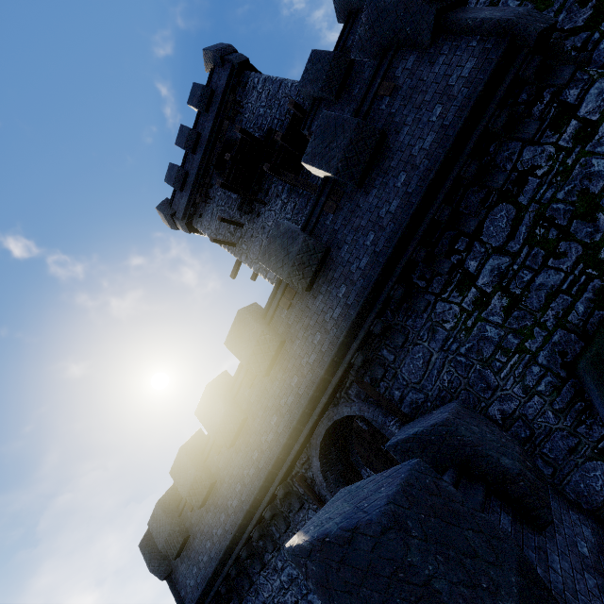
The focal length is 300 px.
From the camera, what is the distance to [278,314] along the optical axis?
9172 mm

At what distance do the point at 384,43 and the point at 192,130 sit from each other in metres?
15.5

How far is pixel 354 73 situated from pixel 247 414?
1255 cm

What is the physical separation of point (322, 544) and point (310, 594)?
857 cm

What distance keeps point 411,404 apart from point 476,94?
6.84 meters

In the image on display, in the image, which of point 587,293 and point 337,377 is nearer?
point 587,293

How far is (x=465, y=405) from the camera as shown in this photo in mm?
6020

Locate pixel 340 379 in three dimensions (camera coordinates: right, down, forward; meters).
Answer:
(1.02, 2.07, 8.05)

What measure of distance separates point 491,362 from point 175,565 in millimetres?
14186

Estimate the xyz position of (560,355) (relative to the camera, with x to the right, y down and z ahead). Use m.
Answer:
(4.88, 1.01, 5.71)

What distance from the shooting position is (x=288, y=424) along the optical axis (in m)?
8.88

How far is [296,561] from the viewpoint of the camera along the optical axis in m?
3.16

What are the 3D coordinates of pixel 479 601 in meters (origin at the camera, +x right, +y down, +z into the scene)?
(1.39, 2.35, 2.37)

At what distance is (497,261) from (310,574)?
20.7ft

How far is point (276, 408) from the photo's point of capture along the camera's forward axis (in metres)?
9.14

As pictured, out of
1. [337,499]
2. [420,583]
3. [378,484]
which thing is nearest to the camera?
[420,583]

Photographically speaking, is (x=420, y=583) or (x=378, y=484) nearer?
(x=420, y=583)

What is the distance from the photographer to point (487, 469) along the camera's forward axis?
15.5ft

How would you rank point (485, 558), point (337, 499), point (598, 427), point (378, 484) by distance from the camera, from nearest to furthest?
point (485, 558), point (378, 484), point (337, 499), point (598, 427)

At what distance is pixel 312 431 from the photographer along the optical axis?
875 centimetres

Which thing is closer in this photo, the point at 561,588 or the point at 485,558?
the point at 485,558

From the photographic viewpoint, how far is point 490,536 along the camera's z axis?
10.0 feet

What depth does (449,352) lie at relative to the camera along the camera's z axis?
6828mm
